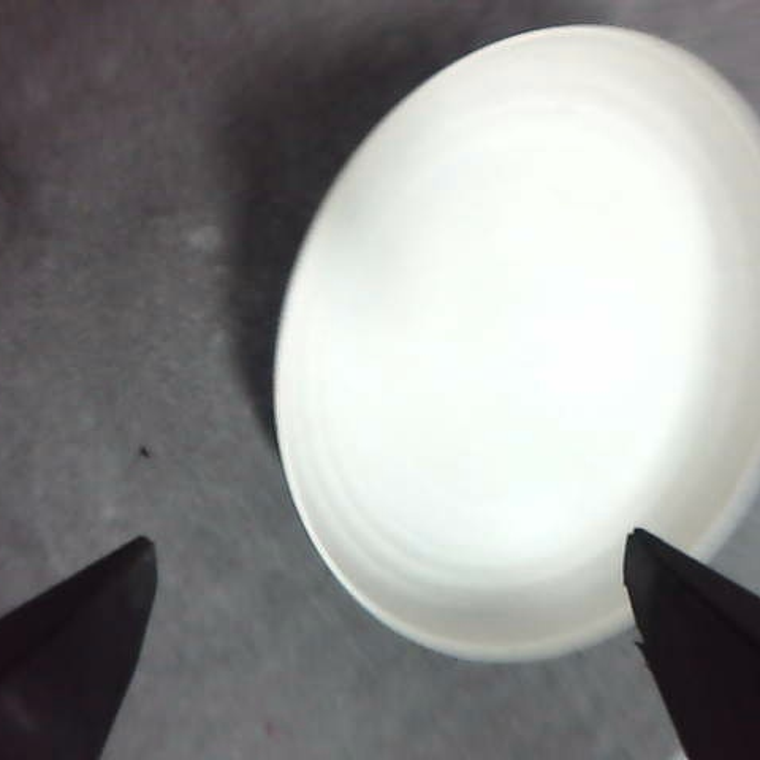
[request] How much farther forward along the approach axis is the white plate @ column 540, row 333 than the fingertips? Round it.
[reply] Around 14 cm to go.
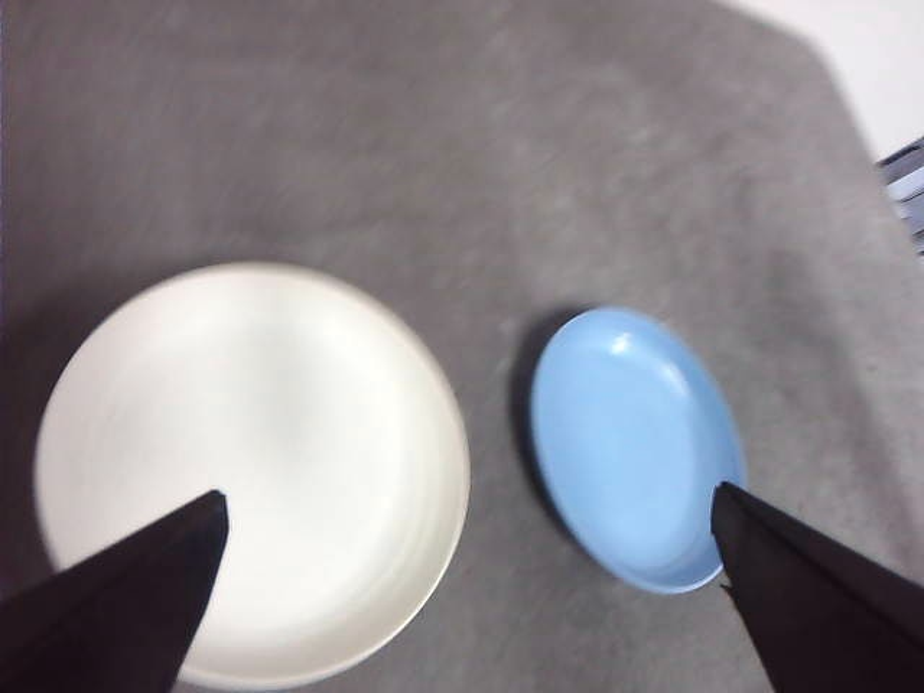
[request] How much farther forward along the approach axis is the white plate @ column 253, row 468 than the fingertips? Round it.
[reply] Around 18 cm to go.
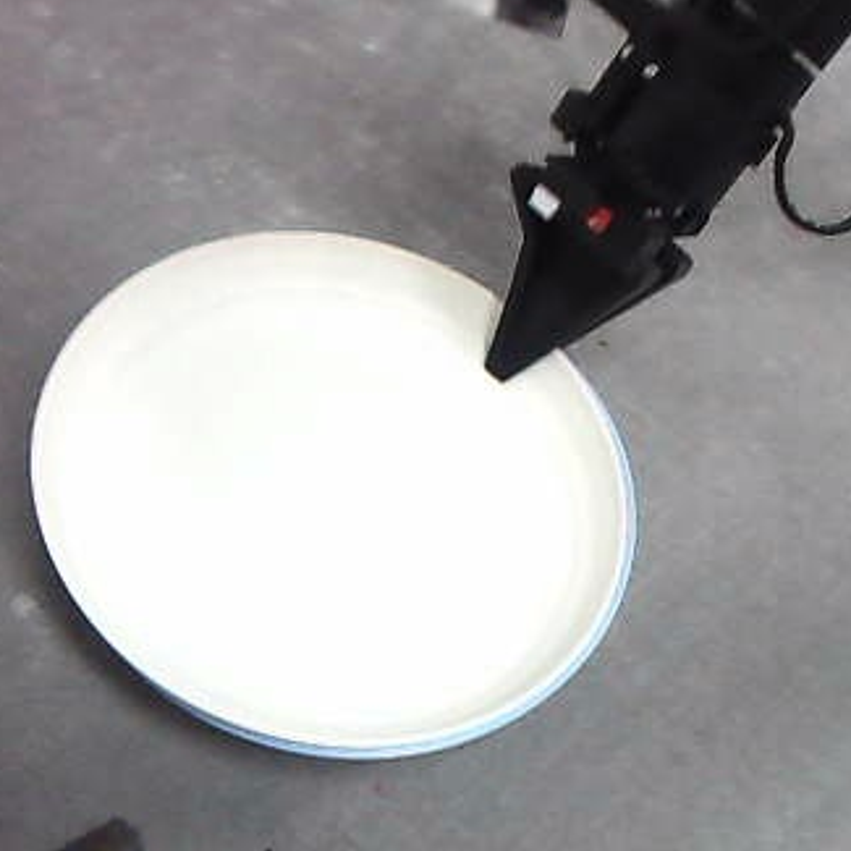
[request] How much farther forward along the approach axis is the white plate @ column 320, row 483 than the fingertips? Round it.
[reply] Around 35 cm to go.
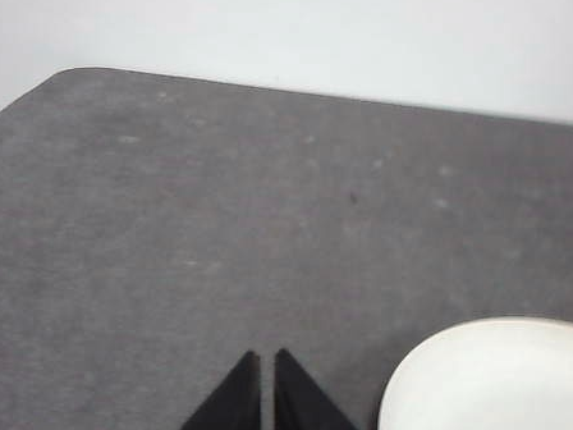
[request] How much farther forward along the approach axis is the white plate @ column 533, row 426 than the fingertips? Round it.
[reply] Around 13 cm to go.
